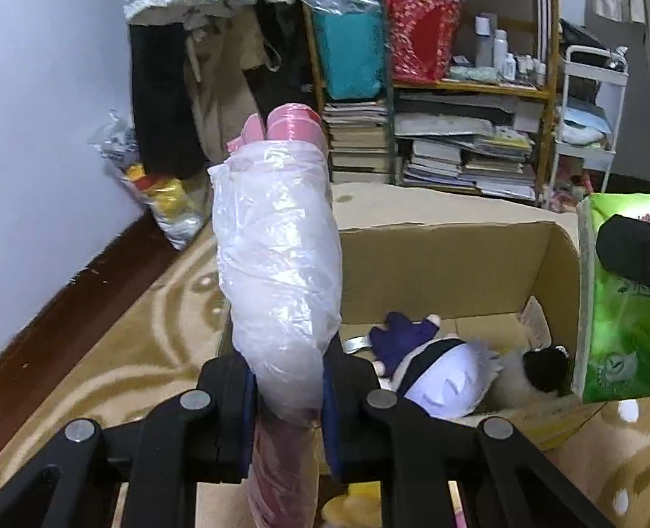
### What depth would a depth sensor at the camera report for point <307, 50>? Answer in cm.
103.0 cm

### Which has the larger depth value, point <524, 389> or point <567, 48>?
Point <567, 48>

### What's the distance to point <201, 221> from the camera position? Answer in cm.
115.5 cm

### What's the as-the-crow-flies distance from point <307, 50> to point <460, 211>? Answer in cm.
82.4 cm

